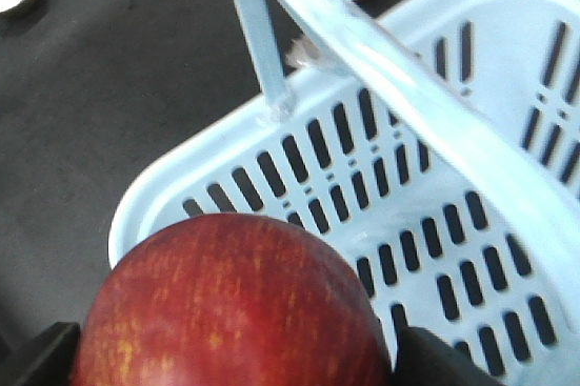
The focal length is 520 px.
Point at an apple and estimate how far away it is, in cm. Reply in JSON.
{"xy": [230, 378], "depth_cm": 8.6}
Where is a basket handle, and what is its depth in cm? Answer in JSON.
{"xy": [539, 207], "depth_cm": 11.4}
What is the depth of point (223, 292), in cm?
9.7
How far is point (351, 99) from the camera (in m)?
0.271
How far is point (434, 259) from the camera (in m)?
0.359
